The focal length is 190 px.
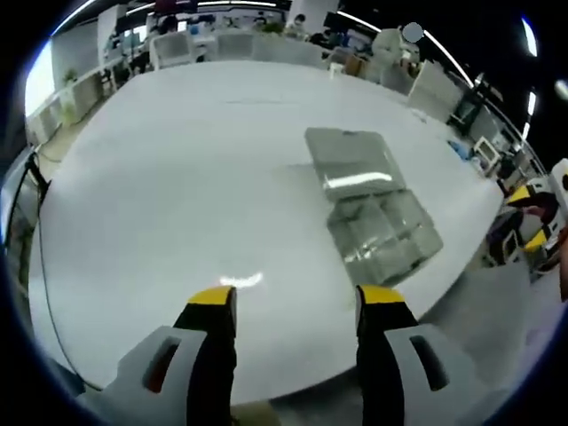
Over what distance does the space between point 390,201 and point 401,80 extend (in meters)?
1.51

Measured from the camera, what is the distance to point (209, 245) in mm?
206

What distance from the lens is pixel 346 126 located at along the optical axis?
459 mm

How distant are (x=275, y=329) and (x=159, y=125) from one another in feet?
1.49

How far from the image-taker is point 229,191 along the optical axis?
0.851 ft

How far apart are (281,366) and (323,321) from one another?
69 mm

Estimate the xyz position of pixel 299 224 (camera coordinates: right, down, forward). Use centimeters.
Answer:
(1.0, 2.5, 25.0)

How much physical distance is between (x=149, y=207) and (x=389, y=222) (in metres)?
0.33

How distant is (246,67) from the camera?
2.278 ft

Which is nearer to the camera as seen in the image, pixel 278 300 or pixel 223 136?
pixel 278 300

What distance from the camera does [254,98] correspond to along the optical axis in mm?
459

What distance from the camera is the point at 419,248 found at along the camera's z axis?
0.689ft

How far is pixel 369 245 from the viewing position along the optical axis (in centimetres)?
20.4

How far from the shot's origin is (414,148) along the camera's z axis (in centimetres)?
50.6

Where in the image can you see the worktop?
[177,195]

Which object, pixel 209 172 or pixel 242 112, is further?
pixel 242 112

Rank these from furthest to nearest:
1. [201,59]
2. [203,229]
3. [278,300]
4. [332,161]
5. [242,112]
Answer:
[201,59], [242,112], [332,161], [203,229], [278,300]

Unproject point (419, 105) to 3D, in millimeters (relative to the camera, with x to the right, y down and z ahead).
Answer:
(852, -674, 912)
